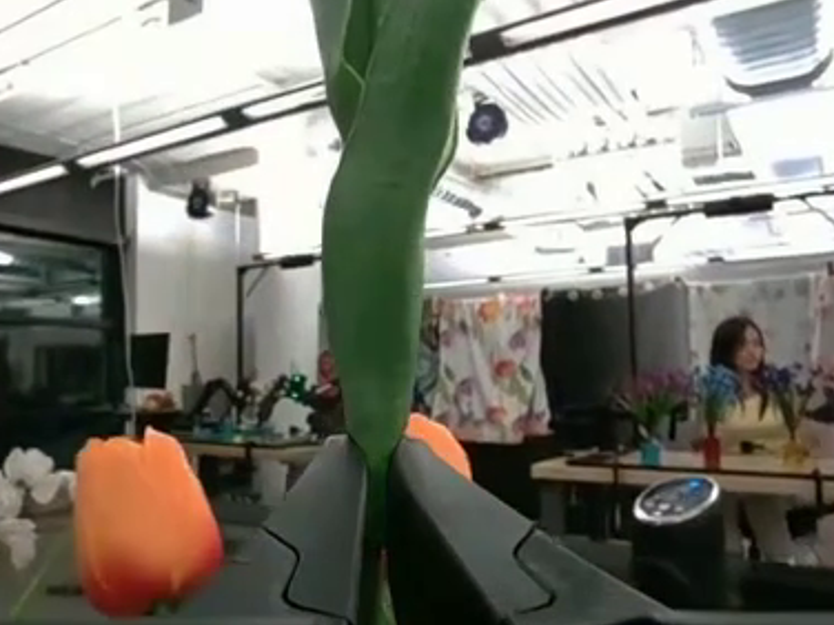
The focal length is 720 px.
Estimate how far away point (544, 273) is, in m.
4.891
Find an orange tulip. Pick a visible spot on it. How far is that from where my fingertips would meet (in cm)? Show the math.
Where the fingertips would meet: pixel (387, 473), depth ≈ 10.9 cm
Orange tulip: pixel (147, 526), depth ≈ 17.0 cm
Ahead = object depth - fingertip depth = 17.0 - 10.9 = 6.1 cm
Right of the fingertips ≈ -5.1 cm
Down from the fingertips ≈ 2.3 cm
Distance = sqrt(ahead^2 + right^2 + down^2) = sqrt(6.1^2 + (-5.1)^2 + 2.3^2) = 8.3 cm
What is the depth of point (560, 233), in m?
4.850
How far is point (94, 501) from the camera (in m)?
0.174
